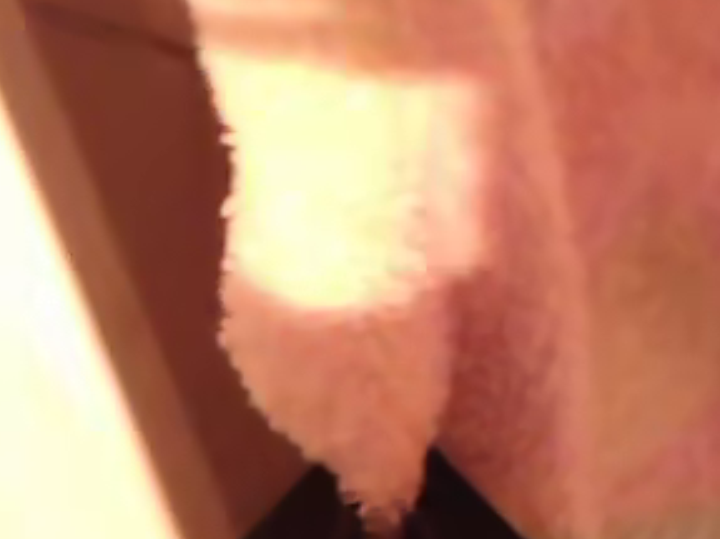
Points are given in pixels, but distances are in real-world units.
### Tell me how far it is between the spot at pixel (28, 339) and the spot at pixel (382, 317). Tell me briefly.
About 0.118 m apart.

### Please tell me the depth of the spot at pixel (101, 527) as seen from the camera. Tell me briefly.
0.224 m, roughly.

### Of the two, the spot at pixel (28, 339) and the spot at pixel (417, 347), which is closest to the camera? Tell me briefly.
The spot at pixel (417, 347), I think.

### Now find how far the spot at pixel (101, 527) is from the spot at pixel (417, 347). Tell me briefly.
~0.117 m

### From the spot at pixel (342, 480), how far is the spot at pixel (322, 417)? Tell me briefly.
About 0.013 m, straight-line.

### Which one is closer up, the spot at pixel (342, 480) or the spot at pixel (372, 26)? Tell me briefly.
The spot at pixel (342, 480) is closer to the camera.

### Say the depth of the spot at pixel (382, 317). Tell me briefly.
0.130 m.

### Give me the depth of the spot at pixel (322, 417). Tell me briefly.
0.128 m, roughly.

